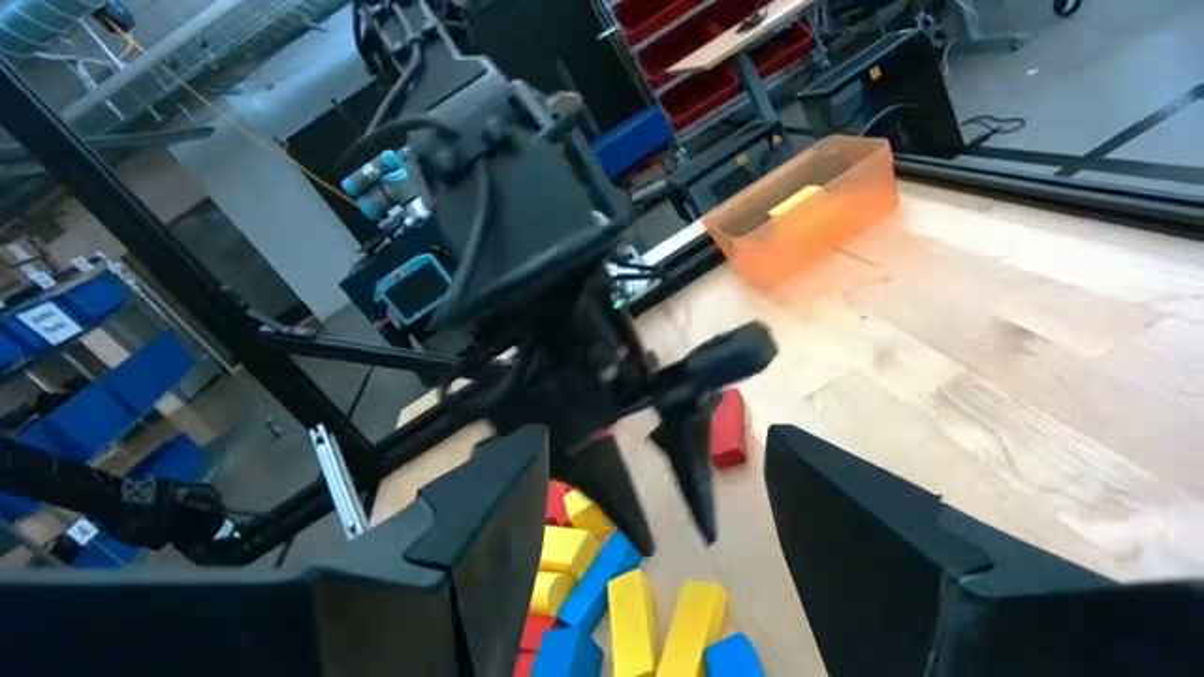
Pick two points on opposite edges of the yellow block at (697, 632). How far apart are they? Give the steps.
True span: about 2.8 cm
Edges: (670, 625), (717, 638)
Span in pixels = sqrt((717 - 670)^2 + (638 - 625)^2) = 49 px
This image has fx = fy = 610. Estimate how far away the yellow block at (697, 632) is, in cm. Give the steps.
Depth = focal length * true span / span in pixels = 610 * 2.8 / 49 = 34.9 cm
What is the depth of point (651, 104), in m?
3.67
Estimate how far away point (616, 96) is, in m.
3.77
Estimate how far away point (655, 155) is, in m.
3.61
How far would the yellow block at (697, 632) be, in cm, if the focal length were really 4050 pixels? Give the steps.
Depth = focal length * true span / span in pixels = 4050 * 2.8 / 49 = 231.4 cm
